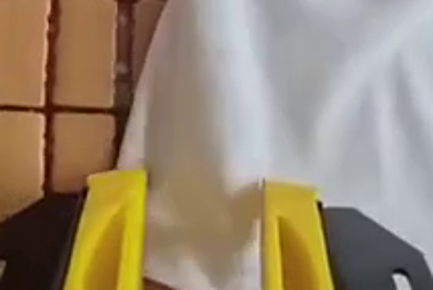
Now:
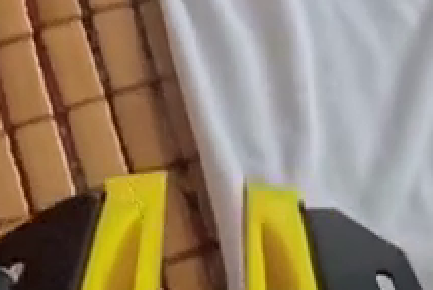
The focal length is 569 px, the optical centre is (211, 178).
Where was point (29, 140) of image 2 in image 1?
[71, 11]
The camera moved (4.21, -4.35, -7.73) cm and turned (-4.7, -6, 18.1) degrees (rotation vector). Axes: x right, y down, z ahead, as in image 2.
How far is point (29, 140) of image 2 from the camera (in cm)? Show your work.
In image 1: (71, 11)
Lens distortion: too large to triangulate
Depth by eye ≈ 28.1 cm
